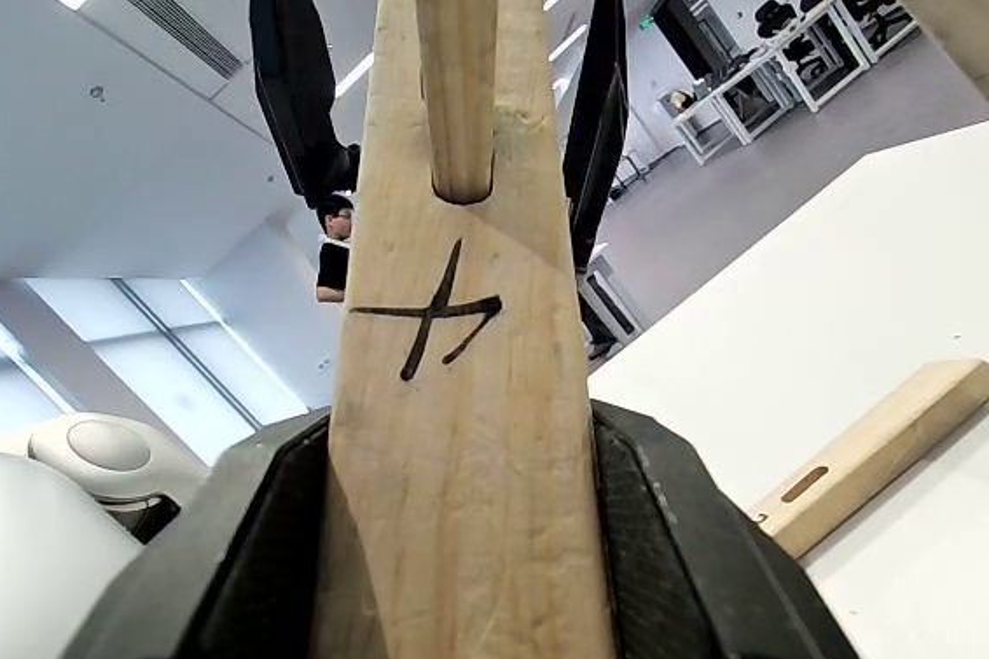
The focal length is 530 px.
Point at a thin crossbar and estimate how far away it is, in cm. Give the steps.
Position in the image: (455, 67)
Endpoints: (421, 74), (495, 74)
Apparent size = 495 - 421 = 74 px
Physical size: about 1.2 cm
Depth = focal length * physical size / apparent size = 530 * 1.2 / 74 = 8.6 cm
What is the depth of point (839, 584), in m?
0.27
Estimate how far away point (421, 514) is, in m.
0.08
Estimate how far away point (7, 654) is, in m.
0.17
